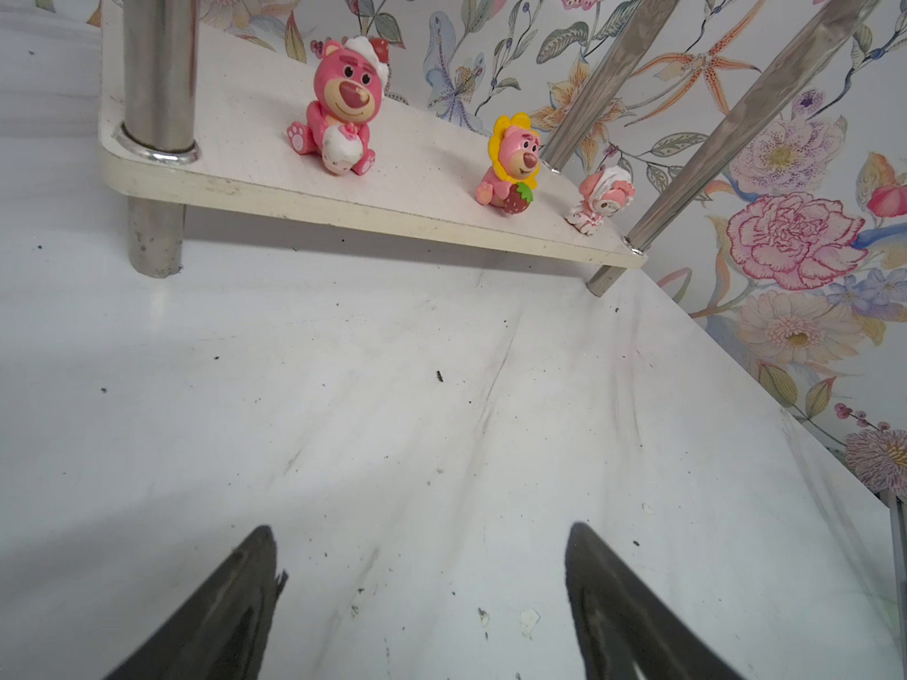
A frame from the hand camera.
Q1. A crop window is centered on the red-pink bear @ (x=351, y=74). To re-center it on the chrome leg @ (x=804, y=58), which way should it slide, left or right?
A1. right

Q2. Taking min over x of the image's centre point and the pink-and-white figurine @ (x=607, y=192), which would be picked, the centre or the object?
A2. the centre

Q3. If this photo were rotated 90 degrees counterclockwise, would the red-pink bear @ (x=351, y=74) end up above or below the pink-and-white figurine @ (x=607, y=192)?
A3. below

Q4. If pixel size alone were used to judge real size, would that method overestimate or underestimate the pink-and-white figurine @ (x=607, y=192) relative to the red-pink bear @ (x=351, y=74)?
A4. underestimate

Q5. Going by the picture, should the chrome leg @ (x=804, y=58) be shifted right or left to make it less off-centre?
A5. left

Q6. If a sensor reports each object's distance from the lens in meters, which reading would be lower, the pink-and-white figurine @ (x=607, y=192) or the red-pink bear @ (x=351, y=74)?
A6. the red-pink bear

